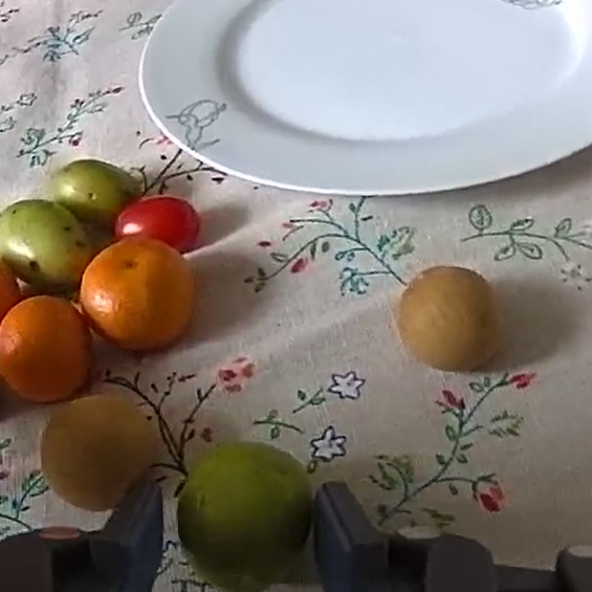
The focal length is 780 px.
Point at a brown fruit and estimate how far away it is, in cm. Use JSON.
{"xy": [101, 451], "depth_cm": 18.6}
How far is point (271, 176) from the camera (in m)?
0.24
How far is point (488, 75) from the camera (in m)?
0.26
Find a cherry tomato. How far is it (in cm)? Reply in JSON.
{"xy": [156, 219], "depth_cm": 24.2}
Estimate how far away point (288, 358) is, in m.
0.21
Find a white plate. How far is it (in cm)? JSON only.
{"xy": [402, 62], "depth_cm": 28.1}
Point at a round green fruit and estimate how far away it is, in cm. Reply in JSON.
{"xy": [245, 525], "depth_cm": 13.6}
